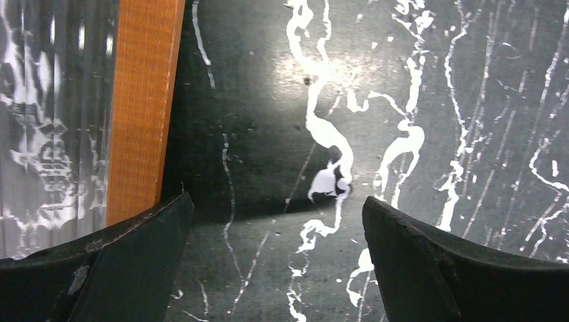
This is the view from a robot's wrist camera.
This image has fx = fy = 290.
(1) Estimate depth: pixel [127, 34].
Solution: About 11.0 cm.
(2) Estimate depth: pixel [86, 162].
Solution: About 13.8 cm.
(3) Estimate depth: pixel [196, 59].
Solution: About 13.0 cm.
